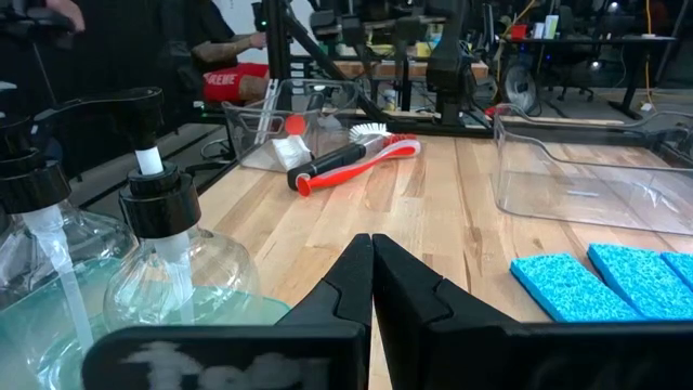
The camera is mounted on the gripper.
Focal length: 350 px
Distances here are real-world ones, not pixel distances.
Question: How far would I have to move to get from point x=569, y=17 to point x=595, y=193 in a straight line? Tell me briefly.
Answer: Straight line: 389.5 cm.

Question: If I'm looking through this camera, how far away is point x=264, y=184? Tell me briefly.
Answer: It's about 53.4 cm away.

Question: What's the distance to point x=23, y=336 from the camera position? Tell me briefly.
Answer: Maybe 19.3 cm.

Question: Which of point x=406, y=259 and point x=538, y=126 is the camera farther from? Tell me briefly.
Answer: I'd go with point x=538, y=126.

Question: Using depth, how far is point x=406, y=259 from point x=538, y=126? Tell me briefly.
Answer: About 75.2 cm apart.

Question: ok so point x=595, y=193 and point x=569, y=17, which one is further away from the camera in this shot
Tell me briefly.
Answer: point x=569, y=17

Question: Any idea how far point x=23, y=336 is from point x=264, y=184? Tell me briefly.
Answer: My estimate is 35.8 cm.

